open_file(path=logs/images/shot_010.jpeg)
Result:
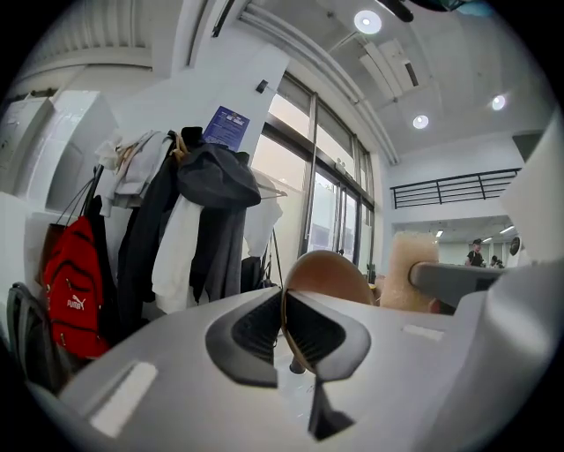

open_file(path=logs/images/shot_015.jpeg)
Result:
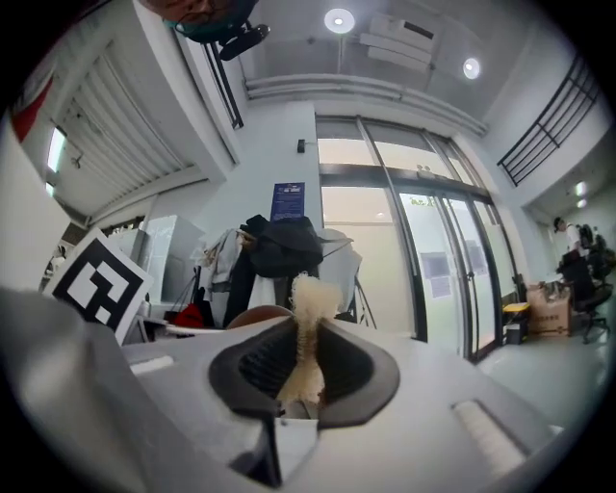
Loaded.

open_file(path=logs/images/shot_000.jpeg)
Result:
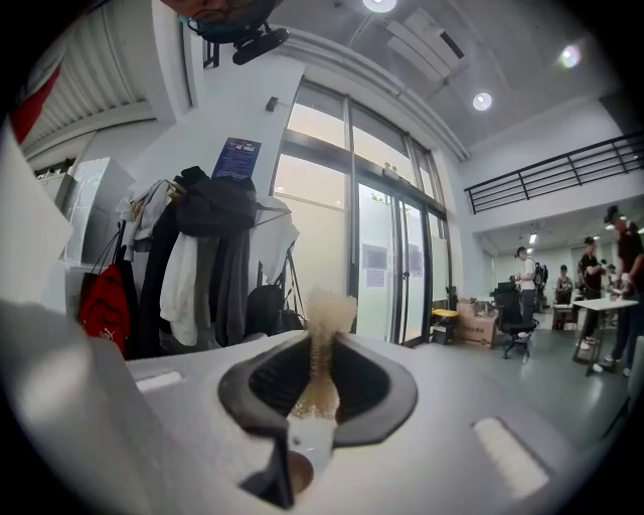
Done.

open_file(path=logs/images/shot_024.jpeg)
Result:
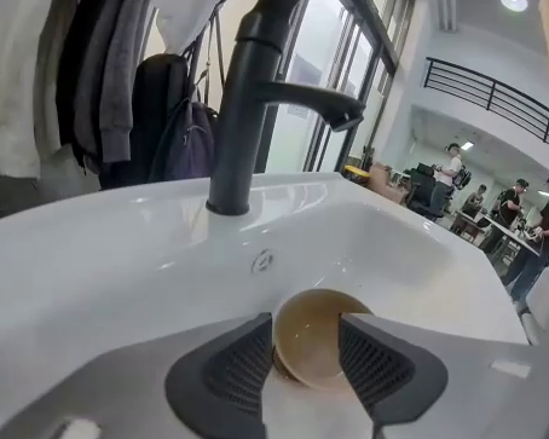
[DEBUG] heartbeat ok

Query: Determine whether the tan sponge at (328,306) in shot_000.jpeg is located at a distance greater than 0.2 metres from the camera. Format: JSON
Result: {"result": false}
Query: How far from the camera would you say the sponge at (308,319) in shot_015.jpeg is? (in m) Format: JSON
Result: {"result_m": 0.10}
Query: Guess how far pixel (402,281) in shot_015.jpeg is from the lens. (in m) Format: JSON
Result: {"result_m": 1.35}
